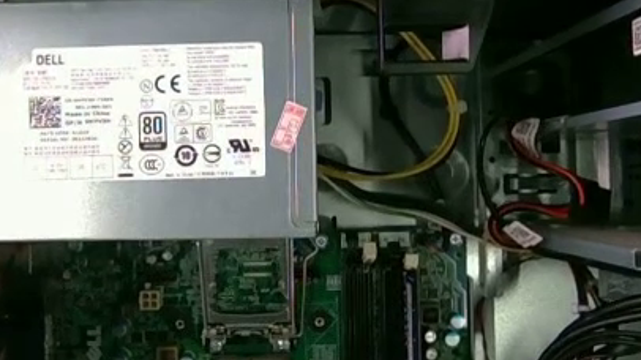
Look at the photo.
How big is the white label at [123, 111] along its longest side?
=> 0.075 metres
Quick one: is the white label at [123, 111] under 0.075 metres wide?
=> yes
Tell me how far into the scene the white label at [123, 111] sits, measured from the camera.
=> 0.197 metres
